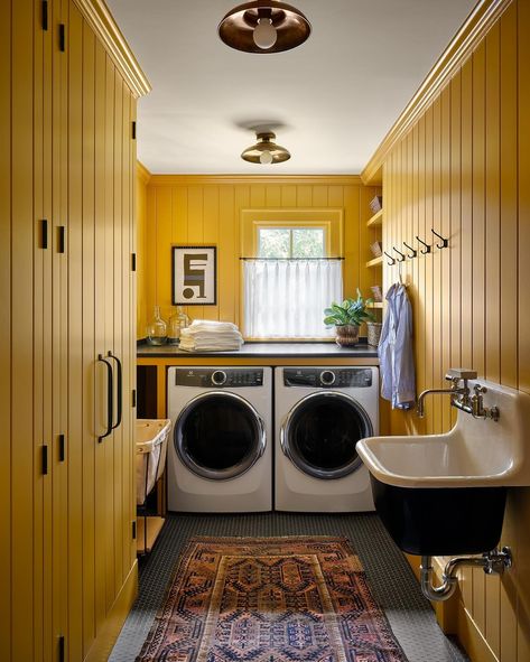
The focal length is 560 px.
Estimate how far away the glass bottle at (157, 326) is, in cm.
435.2
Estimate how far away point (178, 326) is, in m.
4.438
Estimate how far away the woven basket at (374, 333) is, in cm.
412.5
